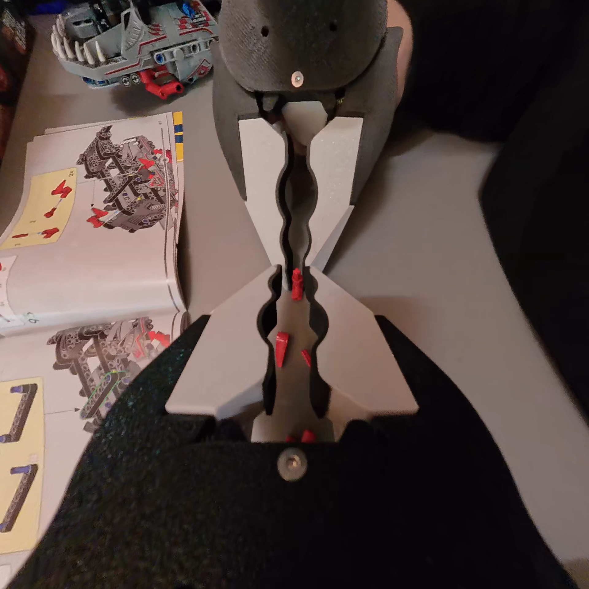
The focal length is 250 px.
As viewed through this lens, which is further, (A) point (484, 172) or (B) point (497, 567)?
(A) point (484, 172)

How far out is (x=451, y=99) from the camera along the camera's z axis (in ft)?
0.615

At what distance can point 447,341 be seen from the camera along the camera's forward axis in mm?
167

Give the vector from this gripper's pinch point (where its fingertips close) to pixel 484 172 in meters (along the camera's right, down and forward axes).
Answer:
(0.156, -0.086, 0.051)

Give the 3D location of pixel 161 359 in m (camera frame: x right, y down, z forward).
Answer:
(-0.042, 0.020, 0.078)

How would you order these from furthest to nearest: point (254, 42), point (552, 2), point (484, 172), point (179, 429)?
point (484, 172)
point (552, 2)
point (254, 42)
point (179, 429)

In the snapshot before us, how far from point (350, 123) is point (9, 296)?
23.0 centimetres

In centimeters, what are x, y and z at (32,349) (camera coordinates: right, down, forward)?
(-17.1, 3.6, 16.2)

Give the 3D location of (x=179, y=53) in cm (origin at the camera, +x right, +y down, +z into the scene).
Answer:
(-9.6, -20.1, 20.6)

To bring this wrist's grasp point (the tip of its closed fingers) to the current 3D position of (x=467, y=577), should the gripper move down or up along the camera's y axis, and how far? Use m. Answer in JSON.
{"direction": "down", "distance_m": 0.057}

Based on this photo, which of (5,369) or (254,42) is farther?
(5,369)

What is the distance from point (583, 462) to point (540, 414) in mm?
31

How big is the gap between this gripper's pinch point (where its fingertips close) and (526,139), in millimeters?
178

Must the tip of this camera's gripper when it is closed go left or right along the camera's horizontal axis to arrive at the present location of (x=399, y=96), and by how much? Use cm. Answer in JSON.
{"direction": "right", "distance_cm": 6.3}

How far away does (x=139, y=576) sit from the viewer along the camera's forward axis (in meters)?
0.037

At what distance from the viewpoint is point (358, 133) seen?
0.123 m

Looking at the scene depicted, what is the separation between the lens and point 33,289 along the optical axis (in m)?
0.161

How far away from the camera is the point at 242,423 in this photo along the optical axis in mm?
70

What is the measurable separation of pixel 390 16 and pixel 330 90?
0.061m

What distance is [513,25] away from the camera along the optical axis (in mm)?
152

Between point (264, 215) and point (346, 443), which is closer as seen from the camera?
point (346, 443)

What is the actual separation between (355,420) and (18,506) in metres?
0.215

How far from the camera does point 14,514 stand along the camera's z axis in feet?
0.469

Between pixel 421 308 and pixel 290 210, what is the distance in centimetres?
12.3

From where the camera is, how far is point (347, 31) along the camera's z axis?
10.6cm

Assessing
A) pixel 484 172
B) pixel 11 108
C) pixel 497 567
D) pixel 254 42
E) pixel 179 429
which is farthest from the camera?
pixel 11 108
